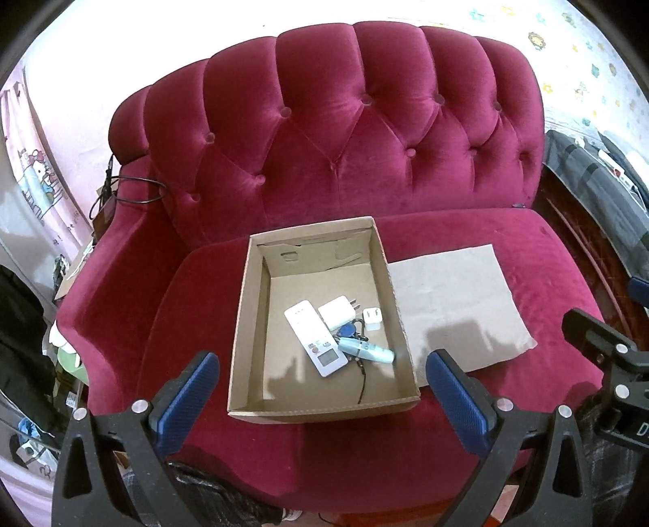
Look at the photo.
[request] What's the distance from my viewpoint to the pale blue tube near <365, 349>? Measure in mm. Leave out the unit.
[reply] 356
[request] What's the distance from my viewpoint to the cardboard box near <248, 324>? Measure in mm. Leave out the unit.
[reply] 347
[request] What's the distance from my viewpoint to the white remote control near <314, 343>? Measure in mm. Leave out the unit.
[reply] 387
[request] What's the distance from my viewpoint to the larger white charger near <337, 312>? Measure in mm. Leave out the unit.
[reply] 406
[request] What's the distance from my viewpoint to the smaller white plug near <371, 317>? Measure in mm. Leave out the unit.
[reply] 387
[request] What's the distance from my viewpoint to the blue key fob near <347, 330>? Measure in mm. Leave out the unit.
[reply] 399
